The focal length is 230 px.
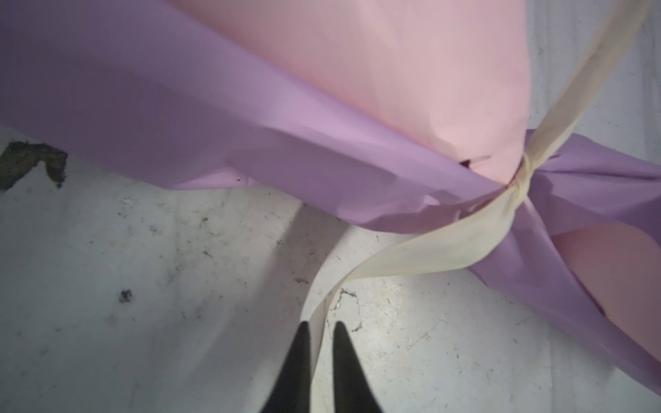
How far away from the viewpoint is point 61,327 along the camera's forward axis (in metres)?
0.104

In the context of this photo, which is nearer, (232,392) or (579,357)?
(232,392)

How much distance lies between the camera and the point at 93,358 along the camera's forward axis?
105 mm

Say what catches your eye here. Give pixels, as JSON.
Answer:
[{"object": "cream lettered ribbon", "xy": [447, 246]}]

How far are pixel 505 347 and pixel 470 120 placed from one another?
159mm

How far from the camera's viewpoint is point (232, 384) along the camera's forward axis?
115 millimetres

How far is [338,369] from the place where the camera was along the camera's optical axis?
82 millimetres

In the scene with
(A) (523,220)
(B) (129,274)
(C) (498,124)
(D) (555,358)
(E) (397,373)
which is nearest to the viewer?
(C) (498,124)

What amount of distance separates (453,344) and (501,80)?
5.59 inches

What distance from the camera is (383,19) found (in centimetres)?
4.6

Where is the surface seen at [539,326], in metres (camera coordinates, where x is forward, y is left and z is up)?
(0.158, -0.146, -0.078)

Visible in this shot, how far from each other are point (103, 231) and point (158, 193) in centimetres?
2.8

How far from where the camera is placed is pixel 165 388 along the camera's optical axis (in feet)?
0.358

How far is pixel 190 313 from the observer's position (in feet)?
0.378

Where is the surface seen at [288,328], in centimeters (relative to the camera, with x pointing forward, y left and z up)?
(12.4, 1.9, -6.2)

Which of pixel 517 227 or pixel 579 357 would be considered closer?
pixel 517 227

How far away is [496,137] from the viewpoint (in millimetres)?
69
